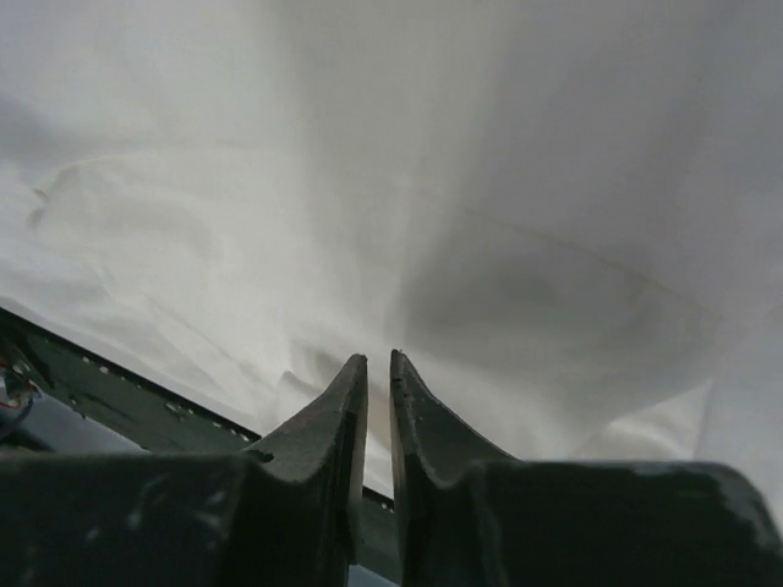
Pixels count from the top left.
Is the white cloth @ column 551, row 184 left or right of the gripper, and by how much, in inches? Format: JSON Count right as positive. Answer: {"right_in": 1.6}
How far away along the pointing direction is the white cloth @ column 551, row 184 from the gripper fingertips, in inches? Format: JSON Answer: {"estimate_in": 0.3}
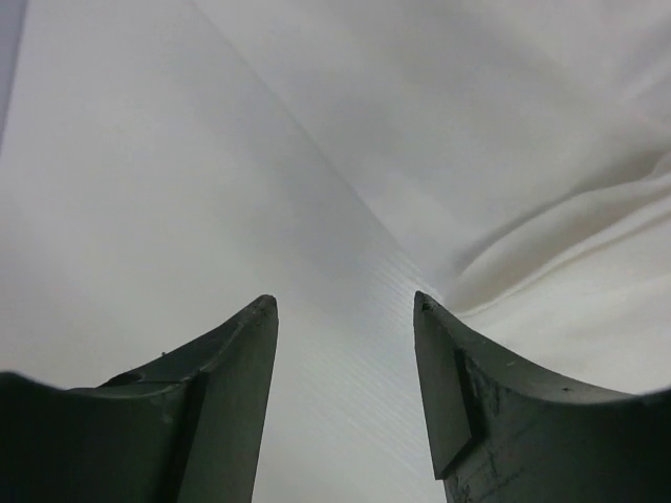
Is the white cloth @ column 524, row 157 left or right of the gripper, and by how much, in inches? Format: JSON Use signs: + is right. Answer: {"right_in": 2.9}
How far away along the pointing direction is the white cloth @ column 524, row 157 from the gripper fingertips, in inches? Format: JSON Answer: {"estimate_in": 2.2}
